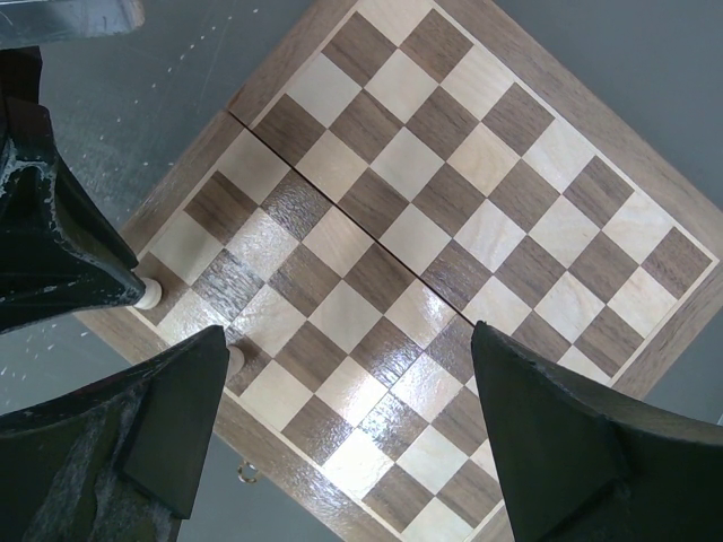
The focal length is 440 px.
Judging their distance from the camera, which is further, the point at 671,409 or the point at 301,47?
the point at 671,409

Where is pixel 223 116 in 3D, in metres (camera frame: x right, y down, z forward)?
(-0.077, -0.087, 0.244)

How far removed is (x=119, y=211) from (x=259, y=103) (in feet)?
0.365

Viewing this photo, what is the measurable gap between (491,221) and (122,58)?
242mm

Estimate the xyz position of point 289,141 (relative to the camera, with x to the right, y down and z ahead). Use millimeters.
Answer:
(-39, -73, 244)

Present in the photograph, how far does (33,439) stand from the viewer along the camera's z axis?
0.194ft

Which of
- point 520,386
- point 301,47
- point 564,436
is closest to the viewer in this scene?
point 564,436

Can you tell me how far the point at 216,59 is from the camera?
0.876 ft

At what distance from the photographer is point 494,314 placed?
0.249 m

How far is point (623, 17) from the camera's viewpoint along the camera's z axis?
26.7 centimetres

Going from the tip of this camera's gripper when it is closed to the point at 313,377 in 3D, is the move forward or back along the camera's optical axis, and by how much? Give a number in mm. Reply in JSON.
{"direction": "forward", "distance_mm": 101}

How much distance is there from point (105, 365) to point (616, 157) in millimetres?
329

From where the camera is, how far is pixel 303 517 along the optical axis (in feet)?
0.913

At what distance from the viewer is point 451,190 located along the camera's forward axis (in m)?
0.247

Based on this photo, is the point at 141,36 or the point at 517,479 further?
the point at 141,36

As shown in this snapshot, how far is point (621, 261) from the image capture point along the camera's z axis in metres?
0.250

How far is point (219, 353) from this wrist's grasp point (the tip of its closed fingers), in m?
0.042

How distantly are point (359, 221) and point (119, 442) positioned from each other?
182 millimetres

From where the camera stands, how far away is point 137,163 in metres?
0.269

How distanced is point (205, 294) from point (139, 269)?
0.128 feet

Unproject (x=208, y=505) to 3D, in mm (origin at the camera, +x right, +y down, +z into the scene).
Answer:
(-97, 146, 277)

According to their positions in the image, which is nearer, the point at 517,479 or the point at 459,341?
the point at 517,479

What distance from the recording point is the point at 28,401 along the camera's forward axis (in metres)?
0.274

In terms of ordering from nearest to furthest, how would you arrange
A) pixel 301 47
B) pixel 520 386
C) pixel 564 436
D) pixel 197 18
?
1. pixel 564 436
2. pixel 520 386
3. pixel 301 47
4. pixel 197 18

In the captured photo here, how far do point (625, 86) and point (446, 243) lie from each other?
0.152 meters

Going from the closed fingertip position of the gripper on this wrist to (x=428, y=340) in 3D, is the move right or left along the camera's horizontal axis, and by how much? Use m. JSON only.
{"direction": "right", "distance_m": 0.042}

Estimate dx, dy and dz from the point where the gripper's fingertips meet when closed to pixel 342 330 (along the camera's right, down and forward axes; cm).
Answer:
(-0.7, 1.1, 10.0)
